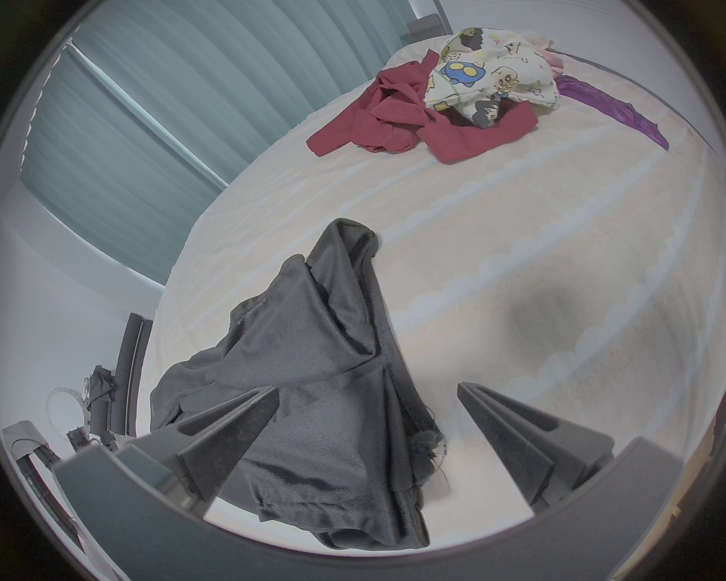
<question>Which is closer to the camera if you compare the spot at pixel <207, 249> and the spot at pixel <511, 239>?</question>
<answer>the spot at pixel <511, 239></answer>
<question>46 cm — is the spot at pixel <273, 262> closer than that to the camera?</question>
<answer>yes</answer>
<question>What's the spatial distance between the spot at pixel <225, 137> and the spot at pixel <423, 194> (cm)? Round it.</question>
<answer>157 cm</answer>
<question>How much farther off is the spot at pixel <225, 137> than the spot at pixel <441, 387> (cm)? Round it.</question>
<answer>84 cm</answer>
